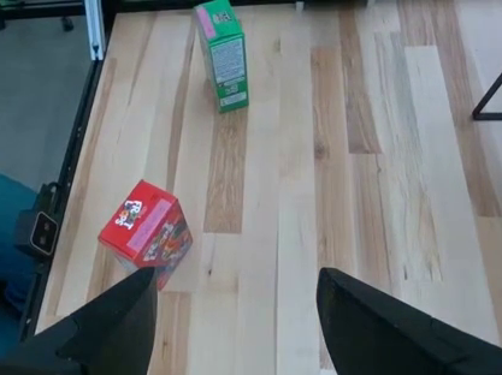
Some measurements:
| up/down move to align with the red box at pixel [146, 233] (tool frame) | Down: 8.0 cm. |
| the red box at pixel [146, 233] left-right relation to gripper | Left. |
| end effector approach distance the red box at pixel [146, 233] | 23.1 cm. |
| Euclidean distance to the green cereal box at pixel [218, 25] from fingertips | 42.2 cm. |
